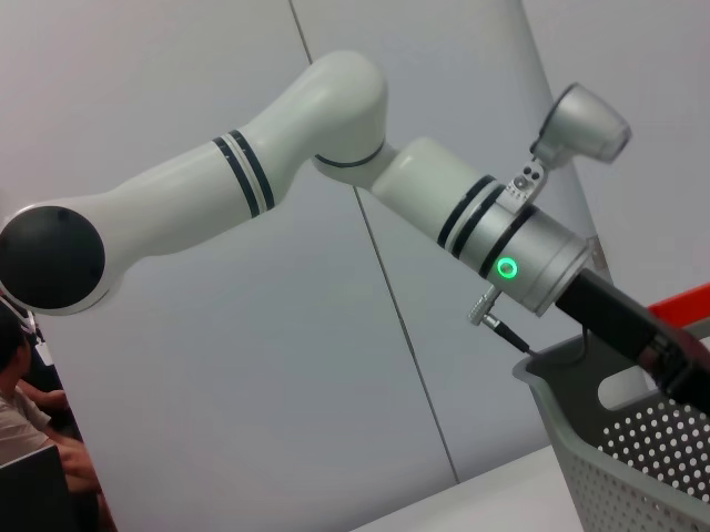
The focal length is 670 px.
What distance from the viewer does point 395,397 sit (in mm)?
831

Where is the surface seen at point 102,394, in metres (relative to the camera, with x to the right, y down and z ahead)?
(-0.300, 0.145, 0.785)

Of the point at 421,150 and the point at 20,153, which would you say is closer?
the point at 421,150

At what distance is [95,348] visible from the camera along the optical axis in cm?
78.4

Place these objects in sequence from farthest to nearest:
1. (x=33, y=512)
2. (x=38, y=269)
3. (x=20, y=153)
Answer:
(x=20, y=153) > (x=33, y=512) > (x=38, y=269)

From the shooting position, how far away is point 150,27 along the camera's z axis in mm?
759

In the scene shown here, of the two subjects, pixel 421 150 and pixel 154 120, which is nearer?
pixel 421 150

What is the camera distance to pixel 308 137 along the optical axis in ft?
1.383

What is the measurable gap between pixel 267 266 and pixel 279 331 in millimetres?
80

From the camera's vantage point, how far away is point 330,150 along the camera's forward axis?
43.3 cm

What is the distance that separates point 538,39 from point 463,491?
1.771ft

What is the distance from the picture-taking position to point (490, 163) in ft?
2.708

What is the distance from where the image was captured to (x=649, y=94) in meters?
0.697

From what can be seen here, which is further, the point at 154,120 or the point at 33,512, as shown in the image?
the point at 154,120

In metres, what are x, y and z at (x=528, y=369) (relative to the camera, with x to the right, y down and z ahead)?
(0.119, 0.072, 0.481)

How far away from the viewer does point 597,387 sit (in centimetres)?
51.4

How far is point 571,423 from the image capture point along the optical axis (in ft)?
1.665

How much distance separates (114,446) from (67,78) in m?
0.422

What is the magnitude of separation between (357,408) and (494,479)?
18.1 centimetres

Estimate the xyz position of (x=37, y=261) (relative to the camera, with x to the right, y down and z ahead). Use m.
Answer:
(-0.177, -0.005, 0.371)

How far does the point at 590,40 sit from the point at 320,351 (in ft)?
1.531

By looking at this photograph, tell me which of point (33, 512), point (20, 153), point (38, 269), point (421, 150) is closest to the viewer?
point (38, 269)

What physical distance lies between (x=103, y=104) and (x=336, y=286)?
336 millimetres
